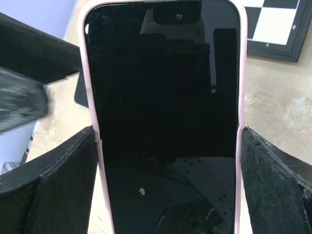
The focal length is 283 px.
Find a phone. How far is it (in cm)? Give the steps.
Location: (165, 109)
Edges: (93, 121), (242, 121)
Size in the image = 242 - 93 = 149 px
True size ~ 7.2 cm
Depth = focal length * true size / size in the image = 283 * 7.2 / 149 = 13.7 cm
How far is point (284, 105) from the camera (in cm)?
28.6
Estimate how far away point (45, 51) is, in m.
0.172
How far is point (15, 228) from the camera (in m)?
0.068
